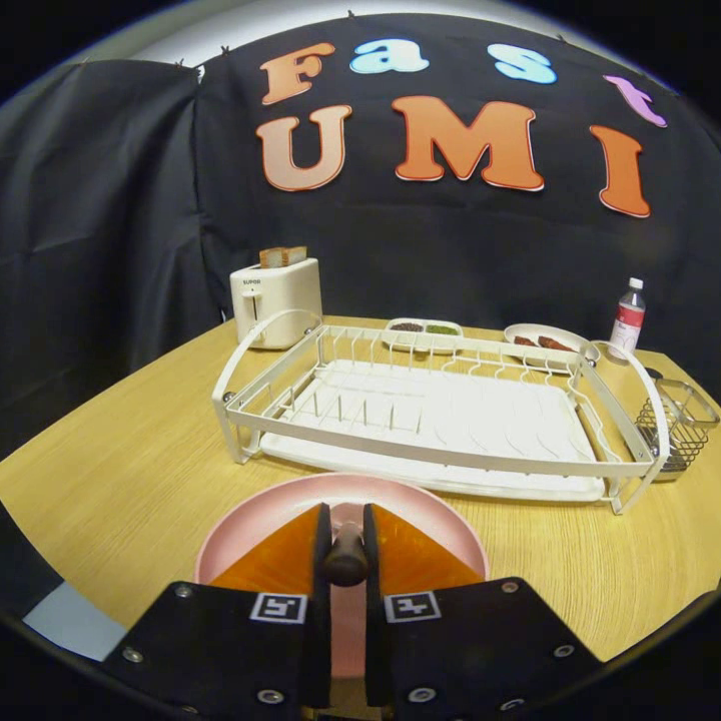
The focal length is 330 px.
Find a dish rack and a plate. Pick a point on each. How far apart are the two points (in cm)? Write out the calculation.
Dish rack: pixel (412, 407), depth ~ 38.1 cm
Plate: pixel (421, 341), depth ~ 44.2 cm
Gap in the image plane ~ 9.9 cm
Depth gap = 44.2 - 38.1 = 6.1 cm
Straight-line distance = sqrt(gap in the image plane**2 + depth gap**2) = sqrt(9.9**2 + 6.1**2) = 11.6 cm
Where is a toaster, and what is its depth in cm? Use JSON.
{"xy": [269, 288], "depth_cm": 50.3}
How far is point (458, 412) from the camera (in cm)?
36.6
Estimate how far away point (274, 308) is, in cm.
51.9
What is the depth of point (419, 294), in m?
0.768
